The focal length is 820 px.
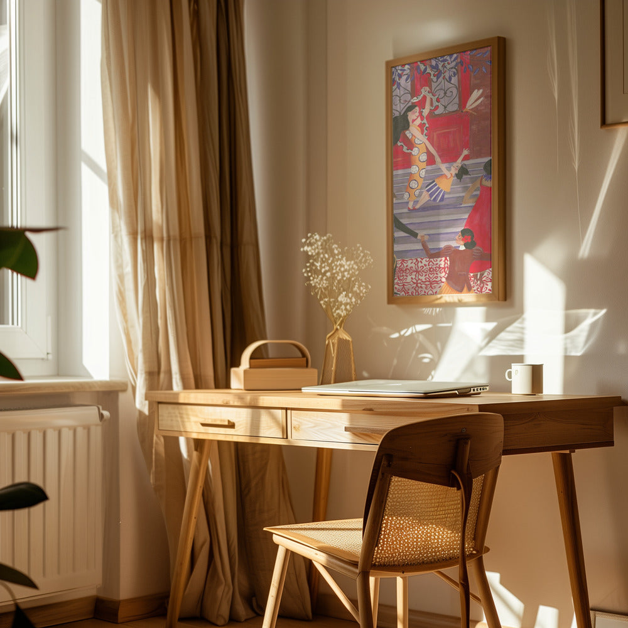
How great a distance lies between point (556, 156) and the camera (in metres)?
2.24

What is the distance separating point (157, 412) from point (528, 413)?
1086 millimetres

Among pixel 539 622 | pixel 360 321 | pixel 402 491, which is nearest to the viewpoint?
pixel 402 491

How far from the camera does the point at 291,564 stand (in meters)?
2.60

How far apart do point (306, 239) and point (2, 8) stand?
1.21 meters

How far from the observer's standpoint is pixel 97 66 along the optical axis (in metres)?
2.62

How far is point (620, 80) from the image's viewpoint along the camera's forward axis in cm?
211

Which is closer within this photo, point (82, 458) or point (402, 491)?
point (402, 491)

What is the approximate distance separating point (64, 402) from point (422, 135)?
136 centimetres

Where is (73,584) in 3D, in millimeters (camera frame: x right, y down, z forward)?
(-706, 792, 2393)

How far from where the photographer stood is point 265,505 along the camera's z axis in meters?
2.64

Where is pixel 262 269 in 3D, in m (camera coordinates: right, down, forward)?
(-0.18, -0.16, 2.91)

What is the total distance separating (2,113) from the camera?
2.56m

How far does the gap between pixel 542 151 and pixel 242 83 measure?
41.1 inches

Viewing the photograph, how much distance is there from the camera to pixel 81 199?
2646 millimetres

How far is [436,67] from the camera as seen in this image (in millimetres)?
2449

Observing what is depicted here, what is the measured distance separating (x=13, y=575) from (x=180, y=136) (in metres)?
2.27

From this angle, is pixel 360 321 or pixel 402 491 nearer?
pixel 402 491

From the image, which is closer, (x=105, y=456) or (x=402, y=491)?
(x=402, y=491)

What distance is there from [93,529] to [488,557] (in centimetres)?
118

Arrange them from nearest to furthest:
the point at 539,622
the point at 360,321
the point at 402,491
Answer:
1. the point at 402,491
2. the point at 539,622
3. the point at 360,321

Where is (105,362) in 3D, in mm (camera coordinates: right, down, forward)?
(-659, 154, 2584)

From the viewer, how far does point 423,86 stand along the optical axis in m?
2.48
